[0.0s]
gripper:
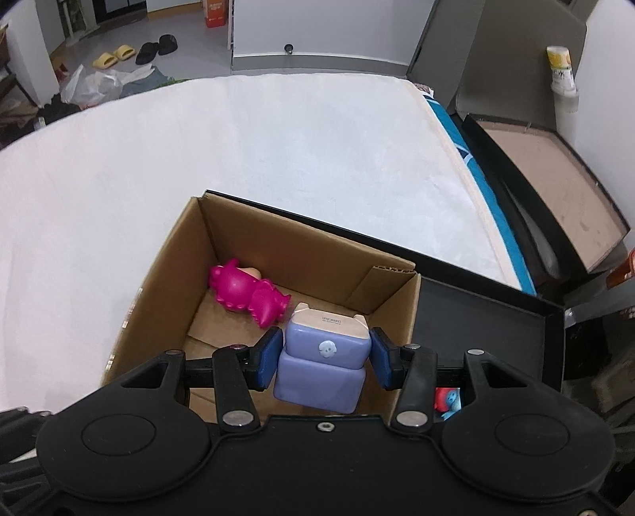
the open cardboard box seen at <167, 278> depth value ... 159 mm
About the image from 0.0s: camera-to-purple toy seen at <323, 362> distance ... 122 mm
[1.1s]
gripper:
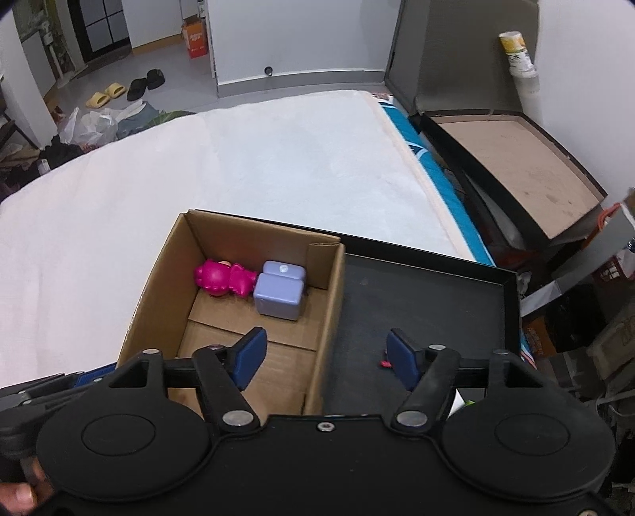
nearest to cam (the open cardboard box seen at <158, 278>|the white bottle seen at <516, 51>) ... the open cardboard box
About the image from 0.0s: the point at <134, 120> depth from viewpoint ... 324 mm
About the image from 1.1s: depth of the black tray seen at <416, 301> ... 313 mm
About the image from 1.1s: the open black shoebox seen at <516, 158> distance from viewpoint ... 504 mm
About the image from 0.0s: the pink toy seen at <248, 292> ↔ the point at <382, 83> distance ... 418 mm
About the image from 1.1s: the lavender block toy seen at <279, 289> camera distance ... 260 mm
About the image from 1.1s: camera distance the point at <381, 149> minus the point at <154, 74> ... -818 mm
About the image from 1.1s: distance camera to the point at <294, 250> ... 257 mm
